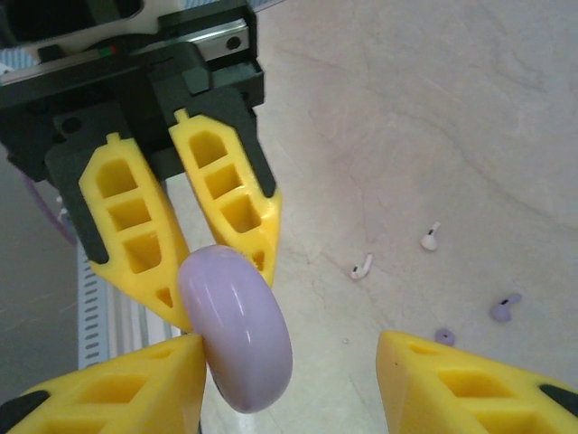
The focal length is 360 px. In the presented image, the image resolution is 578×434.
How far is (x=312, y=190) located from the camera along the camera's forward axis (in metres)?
0.420

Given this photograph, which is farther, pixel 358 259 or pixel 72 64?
pixel 358 259

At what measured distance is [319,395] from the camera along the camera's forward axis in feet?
1.095

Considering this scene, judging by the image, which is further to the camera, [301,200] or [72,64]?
[301,200]

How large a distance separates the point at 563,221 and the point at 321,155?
0.842 feet

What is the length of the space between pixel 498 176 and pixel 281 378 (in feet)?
1.220

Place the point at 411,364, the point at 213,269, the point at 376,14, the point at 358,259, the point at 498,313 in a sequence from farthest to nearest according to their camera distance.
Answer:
the point at 376,14 → the point at 358,259 → the point at 498,313 → the point at 213,269 → the point at 411,364

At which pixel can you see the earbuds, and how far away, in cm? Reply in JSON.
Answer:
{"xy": [431, 237], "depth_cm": 35.5}

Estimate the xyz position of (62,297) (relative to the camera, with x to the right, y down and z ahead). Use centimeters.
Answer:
(-28.4, 10.1, 45.0)

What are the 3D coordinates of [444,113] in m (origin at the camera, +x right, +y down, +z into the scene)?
(0.189, -0.124, 0.417)

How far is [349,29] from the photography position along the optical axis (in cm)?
50.5

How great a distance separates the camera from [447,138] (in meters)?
0.403

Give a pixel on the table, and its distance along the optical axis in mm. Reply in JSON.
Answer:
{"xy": [406, 108], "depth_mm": 431}

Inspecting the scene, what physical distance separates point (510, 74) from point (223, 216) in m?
0.450

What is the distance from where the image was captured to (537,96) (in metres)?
0.397

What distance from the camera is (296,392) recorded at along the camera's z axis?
339mm

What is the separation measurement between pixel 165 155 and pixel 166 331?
29.9 cm

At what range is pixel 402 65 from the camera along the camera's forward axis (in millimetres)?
458

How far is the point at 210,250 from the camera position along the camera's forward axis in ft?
0.326
